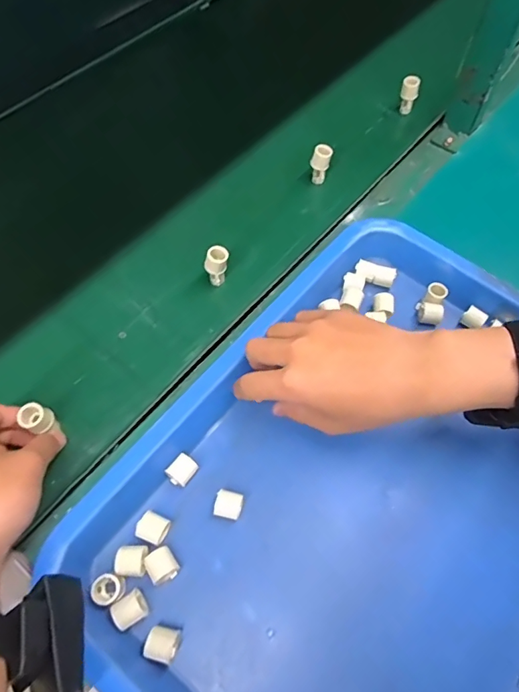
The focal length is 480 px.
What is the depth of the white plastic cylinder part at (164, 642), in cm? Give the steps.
Opposite edges: (167, 626), (155, 662)
True size ≈ 2.5 cm
Apparent size = sqrt((167 - 155)^2 + (662 - 626)^2) = 38 px
Depth = focal length * true size / apparent size = 480 * 2.5 / 38 = 31.6 cm
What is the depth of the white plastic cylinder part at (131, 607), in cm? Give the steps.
Opposite edges: (112, 621), (145, 598)
True size ≈ 2.8 cm
Apparent size = sqrt((145 - 112)^2 + (621 - 598)^2) = 40 px
Depth = focal length * true size / apparent size = 480 * 2.8 / 40 = 33.6 cm
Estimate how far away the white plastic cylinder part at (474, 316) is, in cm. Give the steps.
Opposite edges: (463, 312), (484, 325)
True size ≈ 2.3 cm
Apparent size = sqrt((484 - 463)^2 + (325 - 312)^2) = 25 px
Depth = focal length * true size / apparent size = 480 * 2.3 / 25 = 44.2 cm
